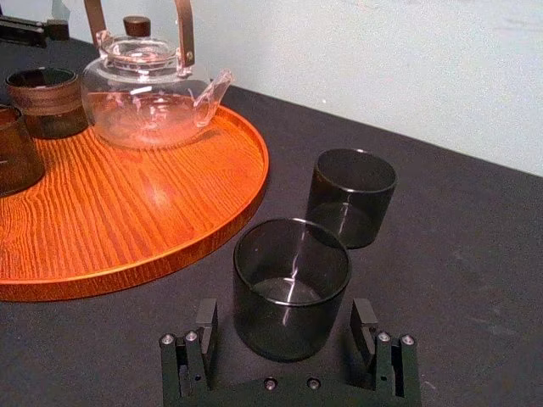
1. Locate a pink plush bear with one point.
I can't spot any pink plush bear.
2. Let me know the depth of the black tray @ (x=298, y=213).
I'd need a view that shows the black tray, and this one doesn't.
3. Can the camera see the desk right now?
Yes.
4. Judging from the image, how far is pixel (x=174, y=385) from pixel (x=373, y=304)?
About 5.8 inches.
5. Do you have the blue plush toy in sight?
No.
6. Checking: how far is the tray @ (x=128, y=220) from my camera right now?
About 11.0 inches.
